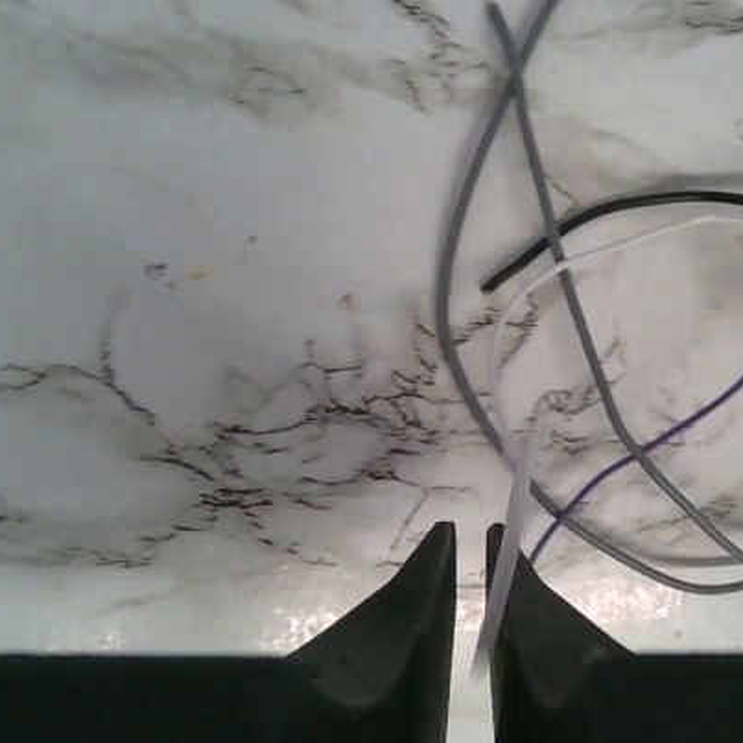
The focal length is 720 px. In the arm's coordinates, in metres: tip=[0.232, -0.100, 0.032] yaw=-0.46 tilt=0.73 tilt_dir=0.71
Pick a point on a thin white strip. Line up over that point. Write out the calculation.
Thin white strip: pixel (517, 471)
Spot straight below the gripper: (415, 497)
Gap right in the picture ≈ 0.026 m
Gap up in the picture ≈ 0.005 m
Picture right, in the arm's axes = (cos(yaw), sin(yaw)) = (cos(-0.46), sin(-0.46)) = (0.896, -0.444)
Picture up, in the arm's axes = (-sin(yaw), cos(yaw)) = (0.444, 0.896)
Move = gap right × picture right + gap up × picture up = 0.026 × (0.896, -0.444) + 0.005 × (0.444, 0.896) = (0.026, -0.007) m
New position = tip + move = (0.232, -0.100) + (0.026, -0.007) = (0.258, -0.107) m
Distance to move = √(0.026² + (-0.007)²) = 0.027 m
Lined up before moving (within 0.02 m)? 0.027 ≥ 0.02, so no
